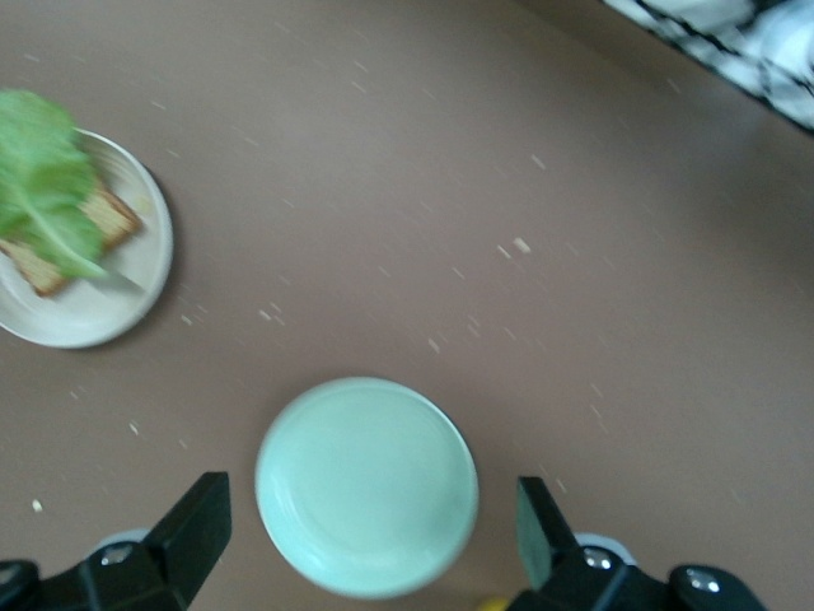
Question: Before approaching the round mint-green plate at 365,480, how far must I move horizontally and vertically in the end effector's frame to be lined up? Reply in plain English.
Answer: The sideways and vertical offset from the gripper's axis to the round mint-green plate at 365,480 is 0.029 metres to the left and 0.137 metres down.

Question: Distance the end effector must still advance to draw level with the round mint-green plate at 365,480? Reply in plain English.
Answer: For the fingertips to be even with the round mint-green plate at 365,480, the arm must advance 0.287 metres.

